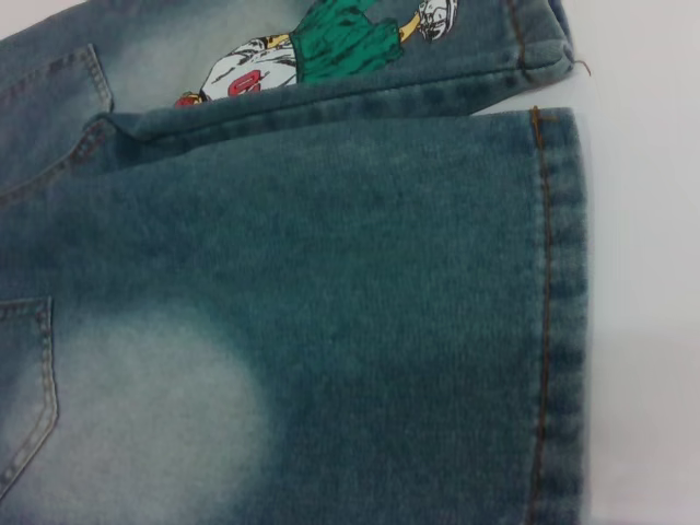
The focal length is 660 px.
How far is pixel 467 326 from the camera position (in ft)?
0.643

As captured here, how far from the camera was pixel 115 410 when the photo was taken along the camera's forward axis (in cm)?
24.6

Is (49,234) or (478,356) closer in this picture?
(478,356)

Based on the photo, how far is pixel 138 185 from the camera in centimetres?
27.2

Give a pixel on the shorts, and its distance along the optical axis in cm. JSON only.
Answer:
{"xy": [329, 275], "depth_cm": 22.3}

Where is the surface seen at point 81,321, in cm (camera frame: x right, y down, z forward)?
(-11.2, 2.3, 26.9)

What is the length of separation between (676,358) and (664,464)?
27 millimetres

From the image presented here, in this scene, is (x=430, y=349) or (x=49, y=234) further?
(x=49, y=234)

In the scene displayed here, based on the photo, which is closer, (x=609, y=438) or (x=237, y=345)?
(x=609, y=438)

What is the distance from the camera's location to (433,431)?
19.0cm

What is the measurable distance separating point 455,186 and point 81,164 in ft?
0.576

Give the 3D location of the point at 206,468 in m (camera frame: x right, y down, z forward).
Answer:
(-0.050, 0.067, 0.220)

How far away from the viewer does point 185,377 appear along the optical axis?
23.7cm

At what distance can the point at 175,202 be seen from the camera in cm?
26.2

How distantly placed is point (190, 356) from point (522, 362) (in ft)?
0.391

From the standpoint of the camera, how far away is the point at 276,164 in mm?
248

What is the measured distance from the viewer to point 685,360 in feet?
0.560

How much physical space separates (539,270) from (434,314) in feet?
0.110

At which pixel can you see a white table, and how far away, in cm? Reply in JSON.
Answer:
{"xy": [645, 219], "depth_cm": 18.7}
